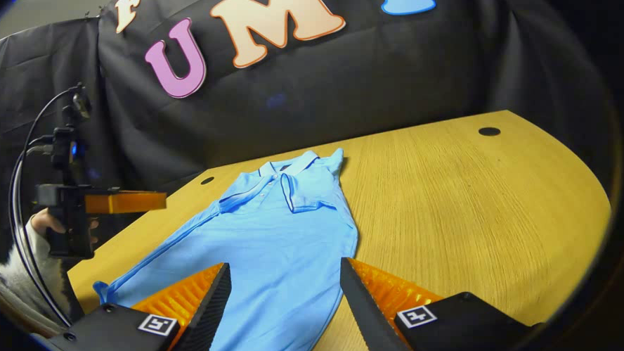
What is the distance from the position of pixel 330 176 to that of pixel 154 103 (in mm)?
828

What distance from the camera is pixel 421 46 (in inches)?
18.02

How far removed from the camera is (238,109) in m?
0.697

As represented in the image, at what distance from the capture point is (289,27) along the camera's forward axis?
0.522 metres

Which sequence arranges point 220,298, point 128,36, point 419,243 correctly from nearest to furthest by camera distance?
point 220,298, point 419,243, point 128,36

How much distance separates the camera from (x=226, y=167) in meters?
0.798

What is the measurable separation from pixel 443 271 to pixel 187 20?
97.3 cm

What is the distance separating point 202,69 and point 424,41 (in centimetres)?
70.9

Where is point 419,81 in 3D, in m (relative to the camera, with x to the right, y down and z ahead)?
(0.306, -0.283, 0.519)

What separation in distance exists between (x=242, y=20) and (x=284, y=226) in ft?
2.252

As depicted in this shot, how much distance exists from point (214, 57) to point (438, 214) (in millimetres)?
774

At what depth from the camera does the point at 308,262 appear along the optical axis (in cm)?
25.8

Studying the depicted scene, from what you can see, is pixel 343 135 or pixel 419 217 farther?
pixel 343 135

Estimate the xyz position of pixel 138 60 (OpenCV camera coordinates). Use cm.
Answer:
(-72.2, -56.4, 62.1)

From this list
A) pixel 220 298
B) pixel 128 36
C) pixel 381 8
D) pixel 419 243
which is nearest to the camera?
pixel 220 298

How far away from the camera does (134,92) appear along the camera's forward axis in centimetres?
69.9

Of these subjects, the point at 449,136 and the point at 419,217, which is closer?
the point at 419,217

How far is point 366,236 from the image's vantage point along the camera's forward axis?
0.888 feet

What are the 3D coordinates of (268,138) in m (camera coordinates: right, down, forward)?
(-0.144, -0.143, 0.739)

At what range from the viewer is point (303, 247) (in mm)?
287

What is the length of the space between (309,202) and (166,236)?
0.331 meters

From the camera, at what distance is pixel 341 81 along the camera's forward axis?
57.8 cm

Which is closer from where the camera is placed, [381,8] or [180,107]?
[381,8]
